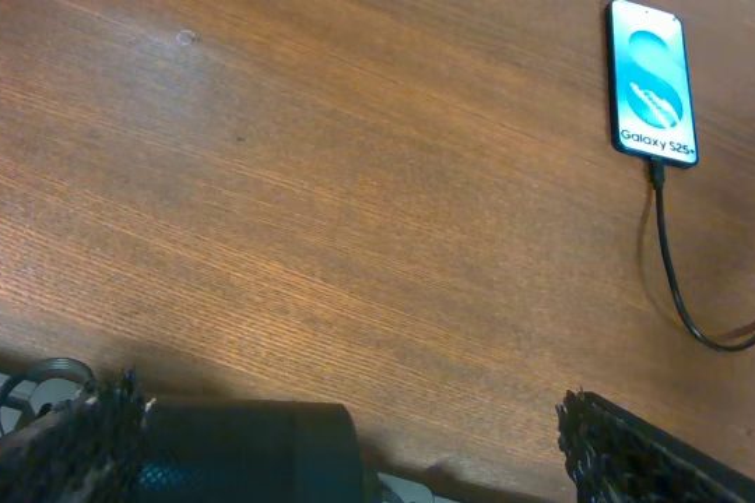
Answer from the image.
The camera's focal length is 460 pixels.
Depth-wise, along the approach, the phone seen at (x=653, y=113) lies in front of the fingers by 12.6 inches.
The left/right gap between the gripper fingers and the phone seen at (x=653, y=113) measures 9.7 inches right.
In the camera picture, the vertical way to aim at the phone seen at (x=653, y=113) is up.
